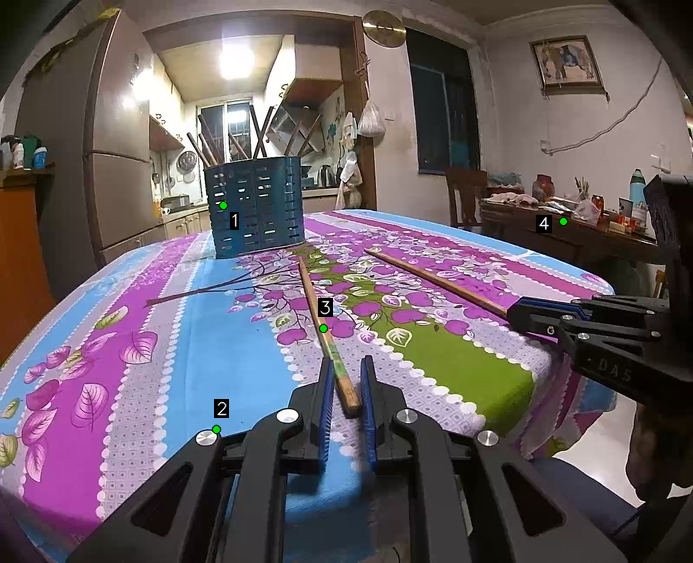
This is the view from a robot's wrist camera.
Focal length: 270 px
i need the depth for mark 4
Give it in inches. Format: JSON {"estimate_in": 26.1}
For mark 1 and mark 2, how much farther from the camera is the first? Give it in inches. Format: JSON {"estimate_in": 9.5}
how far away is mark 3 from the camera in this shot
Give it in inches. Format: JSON {"estimate_in": 6.7}
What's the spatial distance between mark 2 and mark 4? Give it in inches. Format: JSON {"estimate_in": 40.7}
